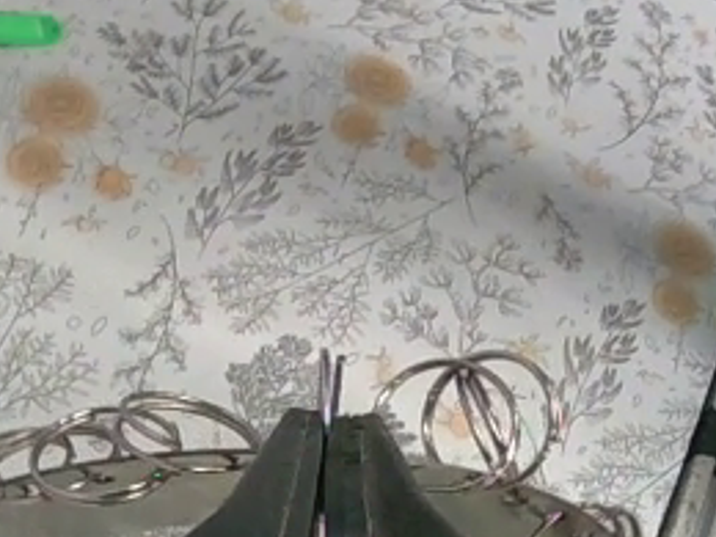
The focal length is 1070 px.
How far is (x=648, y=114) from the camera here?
0.678 metres

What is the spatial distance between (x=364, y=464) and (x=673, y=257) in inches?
20.87

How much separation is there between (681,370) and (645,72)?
0.731 ft

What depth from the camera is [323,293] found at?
21.11 inches

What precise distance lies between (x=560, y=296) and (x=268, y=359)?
0.554 ft

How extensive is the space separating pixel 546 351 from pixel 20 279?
0.263 meters

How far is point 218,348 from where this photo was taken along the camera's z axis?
0.503m

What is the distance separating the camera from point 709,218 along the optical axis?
64.1 cm

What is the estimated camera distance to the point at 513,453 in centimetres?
51.5

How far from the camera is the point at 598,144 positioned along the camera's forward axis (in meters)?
0.651

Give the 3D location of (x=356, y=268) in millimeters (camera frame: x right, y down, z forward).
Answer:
(-1, 0, 549)

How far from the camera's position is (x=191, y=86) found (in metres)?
0.588

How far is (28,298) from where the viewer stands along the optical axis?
1.607 ft

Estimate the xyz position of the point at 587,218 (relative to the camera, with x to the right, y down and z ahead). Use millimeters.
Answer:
(131, -28, 614)

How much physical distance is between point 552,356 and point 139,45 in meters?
0.281

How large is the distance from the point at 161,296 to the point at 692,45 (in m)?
0.422

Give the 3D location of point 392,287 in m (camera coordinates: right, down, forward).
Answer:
(0.017, 0.010, 0.550)

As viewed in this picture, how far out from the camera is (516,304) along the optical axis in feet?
1.853
